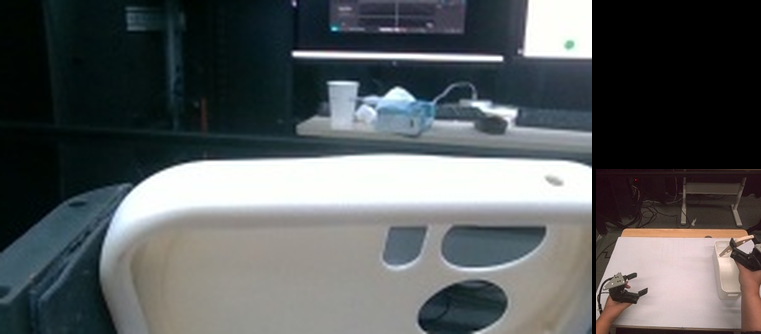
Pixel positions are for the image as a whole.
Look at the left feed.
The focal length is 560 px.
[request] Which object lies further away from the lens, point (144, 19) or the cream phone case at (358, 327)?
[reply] point (144, 19)
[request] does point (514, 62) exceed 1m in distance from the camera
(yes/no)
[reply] yes
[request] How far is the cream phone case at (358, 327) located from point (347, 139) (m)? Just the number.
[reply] 1.10
